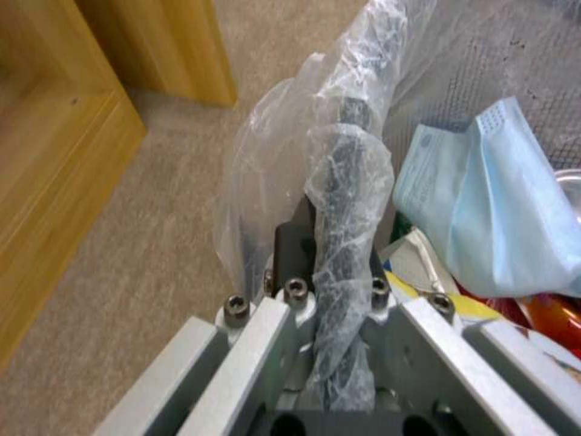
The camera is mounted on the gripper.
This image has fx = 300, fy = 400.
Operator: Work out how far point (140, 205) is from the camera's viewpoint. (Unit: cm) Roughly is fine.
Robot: 50 centimetres
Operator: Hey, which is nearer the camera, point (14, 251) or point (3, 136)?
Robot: point (14, 251)
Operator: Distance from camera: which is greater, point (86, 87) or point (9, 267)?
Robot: point (86, 87)
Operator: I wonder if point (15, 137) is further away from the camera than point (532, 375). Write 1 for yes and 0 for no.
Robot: 1
